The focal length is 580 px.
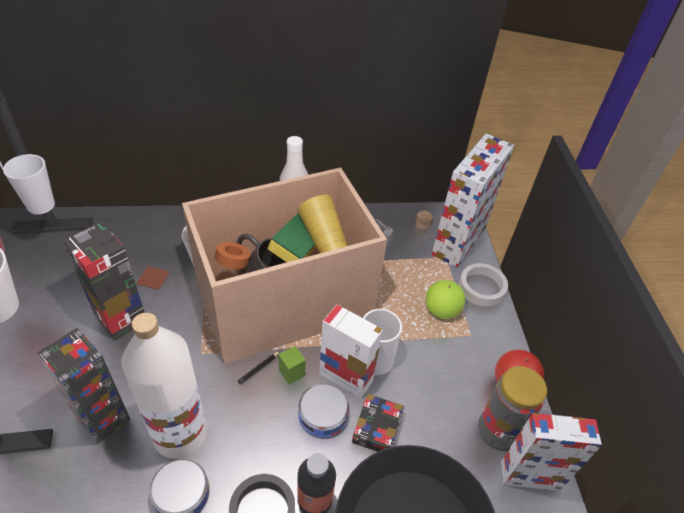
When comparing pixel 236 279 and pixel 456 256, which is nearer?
pixel 236 279

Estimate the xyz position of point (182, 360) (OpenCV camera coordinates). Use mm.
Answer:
(-213, 139, 777)

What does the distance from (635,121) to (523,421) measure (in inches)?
62.28

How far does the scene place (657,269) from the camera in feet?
7.59

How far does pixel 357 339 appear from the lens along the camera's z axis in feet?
2.98

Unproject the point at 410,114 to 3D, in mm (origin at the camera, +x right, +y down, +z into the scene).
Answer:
(166, -342, 1398)

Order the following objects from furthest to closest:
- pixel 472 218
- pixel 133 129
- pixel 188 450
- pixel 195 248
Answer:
pixel 133 129
pixel 472 218
pixel 195 248
pixel 188 450

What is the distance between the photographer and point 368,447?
37.72 inches

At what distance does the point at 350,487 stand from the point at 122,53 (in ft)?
3.19

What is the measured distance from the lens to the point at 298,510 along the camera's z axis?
0.89 m

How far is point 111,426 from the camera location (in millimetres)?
938

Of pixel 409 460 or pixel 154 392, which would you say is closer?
pixel 154 392

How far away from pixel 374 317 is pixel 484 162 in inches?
14.51

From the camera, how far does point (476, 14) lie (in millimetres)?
1225

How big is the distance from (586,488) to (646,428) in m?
0.27

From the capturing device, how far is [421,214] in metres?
1.31

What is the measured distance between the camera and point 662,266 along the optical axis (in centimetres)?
232.8

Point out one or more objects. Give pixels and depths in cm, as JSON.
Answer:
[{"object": "pencil", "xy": [257, 368], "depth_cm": 103.9}, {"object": "can", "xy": [323, 410], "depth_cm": 96.3}, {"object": "box", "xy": [471, 198], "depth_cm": 110.7}]
